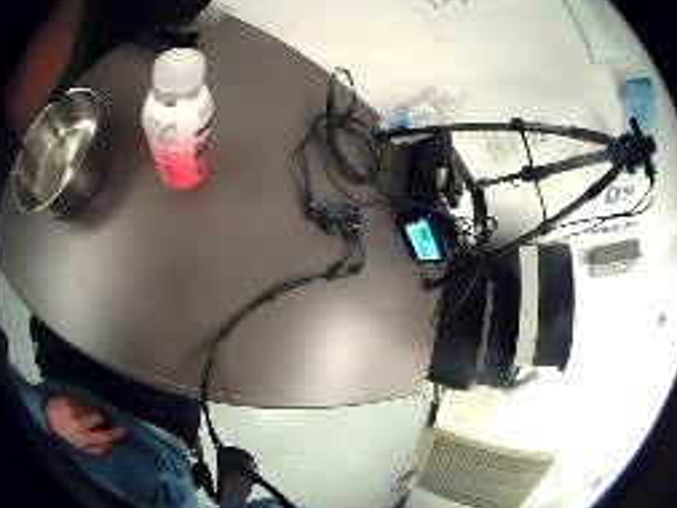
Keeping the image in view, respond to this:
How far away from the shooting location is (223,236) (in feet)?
0.831

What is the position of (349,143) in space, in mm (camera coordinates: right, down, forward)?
(25, -243, 406)

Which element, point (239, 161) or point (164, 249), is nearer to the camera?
point (164, 249)

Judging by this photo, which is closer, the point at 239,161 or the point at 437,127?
the point at 239,161

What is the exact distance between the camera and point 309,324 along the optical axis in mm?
309

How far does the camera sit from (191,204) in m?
0.230

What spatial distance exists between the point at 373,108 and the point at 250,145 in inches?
15.40

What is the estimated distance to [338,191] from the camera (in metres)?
0.373

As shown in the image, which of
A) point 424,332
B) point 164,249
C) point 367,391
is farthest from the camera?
point 424,332

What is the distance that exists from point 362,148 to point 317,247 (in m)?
0.265

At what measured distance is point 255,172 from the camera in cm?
28.6

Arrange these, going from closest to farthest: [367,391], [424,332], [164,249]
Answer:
[164,249] < [367,391] < [424,332]

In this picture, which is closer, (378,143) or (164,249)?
(164,249)

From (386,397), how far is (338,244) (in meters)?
0.340

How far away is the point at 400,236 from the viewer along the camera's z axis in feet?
1.479

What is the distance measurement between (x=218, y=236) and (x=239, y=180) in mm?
91

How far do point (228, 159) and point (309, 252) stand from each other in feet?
0.642

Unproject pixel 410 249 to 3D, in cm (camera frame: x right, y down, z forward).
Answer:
(17.1, -0.9, 46.5)

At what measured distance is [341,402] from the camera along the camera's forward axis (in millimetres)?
316

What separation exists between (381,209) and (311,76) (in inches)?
14.04

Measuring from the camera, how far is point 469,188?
0.582 metres

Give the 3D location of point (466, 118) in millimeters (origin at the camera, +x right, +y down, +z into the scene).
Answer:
(343, -352, 406)

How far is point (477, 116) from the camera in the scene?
0.385m
